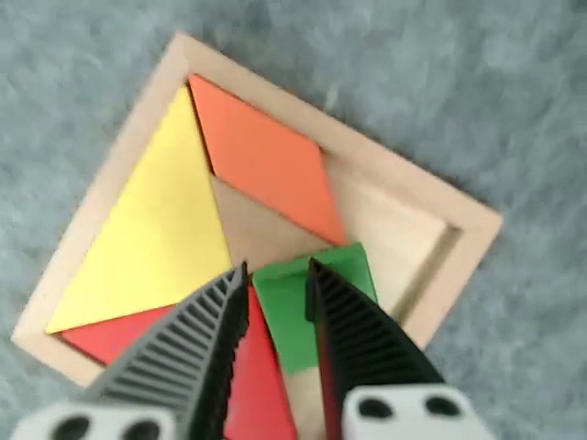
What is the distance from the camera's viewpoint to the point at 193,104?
0.140 meters

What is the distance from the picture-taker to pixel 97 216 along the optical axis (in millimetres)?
143

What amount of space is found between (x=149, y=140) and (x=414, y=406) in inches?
4.47

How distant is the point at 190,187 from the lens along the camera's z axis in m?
0.138

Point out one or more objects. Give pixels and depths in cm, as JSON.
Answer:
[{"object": "square wooden tray", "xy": [385, 160], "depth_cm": 13.5}, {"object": "yellow triangle", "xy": [157, 230], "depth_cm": 14.1}, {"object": "red triangle", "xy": [115, 335], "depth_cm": 14.5}, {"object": "orange parallelogram", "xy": [267, 165], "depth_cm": 13.5}]

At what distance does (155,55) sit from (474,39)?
11.4 centimetres

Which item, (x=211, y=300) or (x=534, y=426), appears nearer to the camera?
(x=211, y=300)

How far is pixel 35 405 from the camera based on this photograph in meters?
0.157

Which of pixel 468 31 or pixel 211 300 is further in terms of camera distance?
pixel 468 31

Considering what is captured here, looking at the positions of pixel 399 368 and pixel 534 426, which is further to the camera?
pixel 534 426

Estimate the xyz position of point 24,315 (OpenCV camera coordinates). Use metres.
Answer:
(-0.096, 0.034, 0.148)

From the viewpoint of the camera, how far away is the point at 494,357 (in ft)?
0.467

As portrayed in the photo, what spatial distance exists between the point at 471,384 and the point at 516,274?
4.1 cm

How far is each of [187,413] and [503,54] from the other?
0.147 metres

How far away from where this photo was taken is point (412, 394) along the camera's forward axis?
7.5 centimetres

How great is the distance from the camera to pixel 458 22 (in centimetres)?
14.4

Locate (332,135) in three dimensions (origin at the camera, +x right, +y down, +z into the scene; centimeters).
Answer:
(1.3, -2.8, 13.6)

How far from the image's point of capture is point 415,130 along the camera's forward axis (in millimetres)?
145
